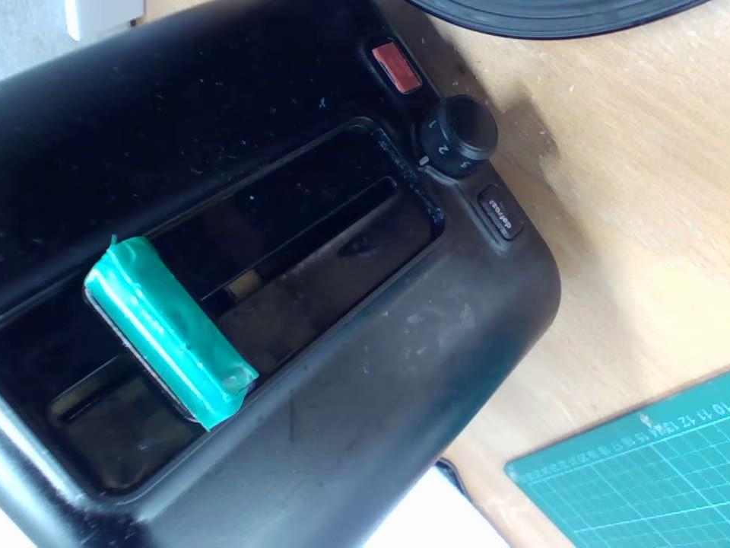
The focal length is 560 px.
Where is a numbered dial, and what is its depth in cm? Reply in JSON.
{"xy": [460, 134], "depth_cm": 24.0}
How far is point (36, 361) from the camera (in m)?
0.155
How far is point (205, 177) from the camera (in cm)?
19.5
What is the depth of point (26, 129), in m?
0.173
